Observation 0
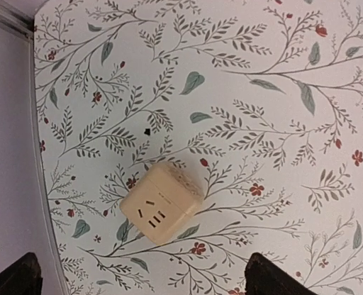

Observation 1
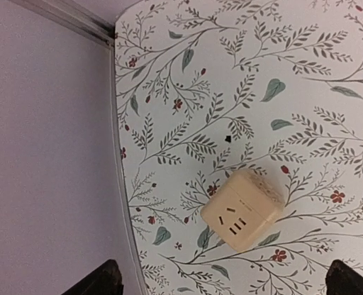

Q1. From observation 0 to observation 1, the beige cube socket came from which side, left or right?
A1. left

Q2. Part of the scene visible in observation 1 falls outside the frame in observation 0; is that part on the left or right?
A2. left

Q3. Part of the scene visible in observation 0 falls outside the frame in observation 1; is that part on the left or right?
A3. right

